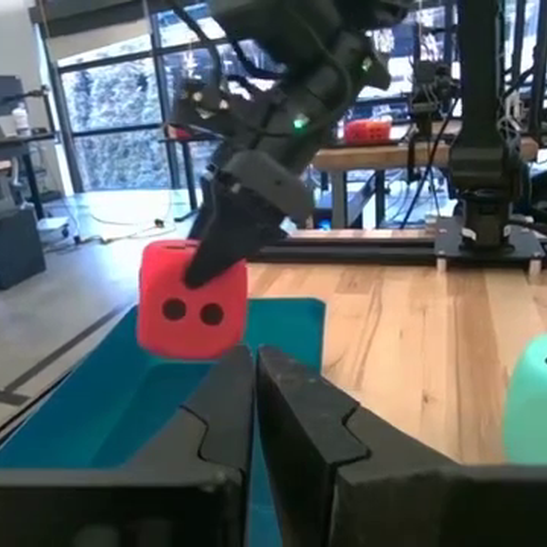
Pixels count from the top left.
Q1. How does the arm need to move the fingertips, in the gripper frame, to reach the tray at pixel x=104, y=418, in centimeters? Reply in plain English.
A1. Head 10.2 cm to the left, 19.5 cm down and 25.0 cm forward.

